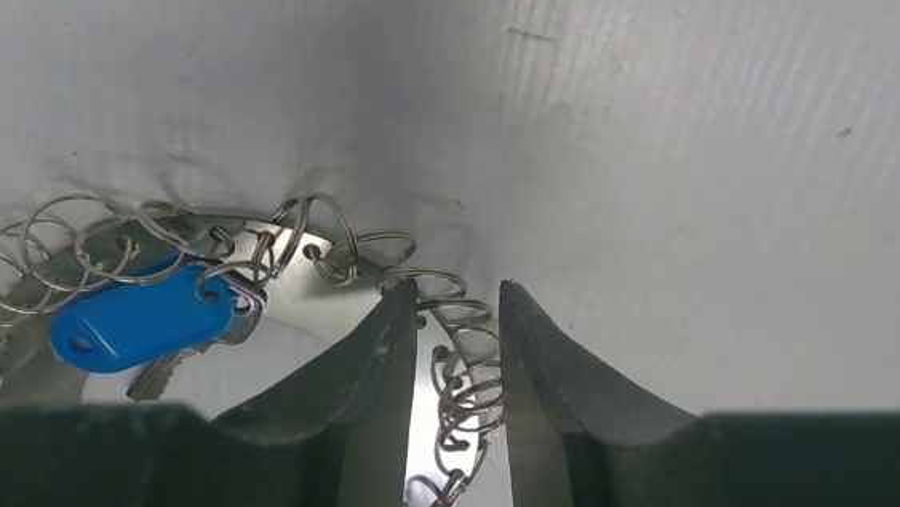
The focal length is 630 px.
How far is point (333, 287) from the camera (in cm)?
16.4
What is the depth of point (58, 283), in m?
0.154
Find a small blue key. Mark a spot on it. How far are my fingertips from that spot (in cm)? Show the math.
Where the fingertips would meet: at (456, 296), depth ~ 14.9 cm
Small blue key: at (120, 327), depth ~ 15.6 cm
Forward = object depth - fingertip depth = 15.6 - 14.9 = 0.7 cm
Right of the fingertips ~ -8.4 cm
Down from the fingertips ~ 0.9 cm
Distance = sqrt(forward**2 + right**2 + down**2) = sqrt(0.7**2 + (-8.4)**2 + 0.9**2) = 8.5 cm
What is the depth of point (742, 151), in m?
0.156
